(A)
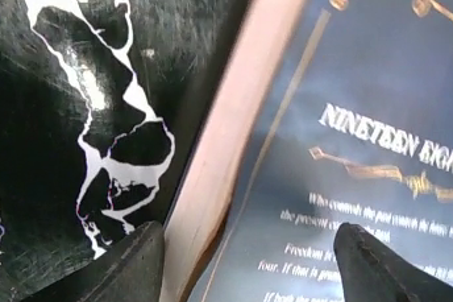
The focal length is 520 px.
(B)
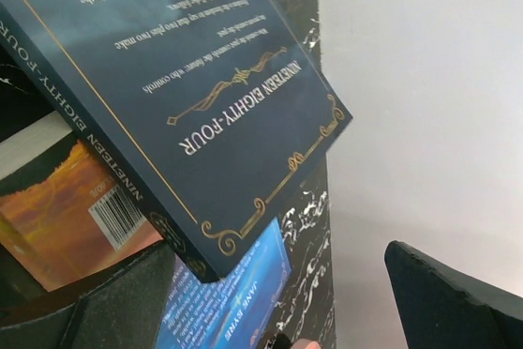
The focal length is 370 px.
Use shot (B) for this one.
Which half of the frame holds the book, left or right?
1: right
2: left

2

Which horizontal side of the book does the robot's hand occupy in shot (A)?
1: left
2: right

1

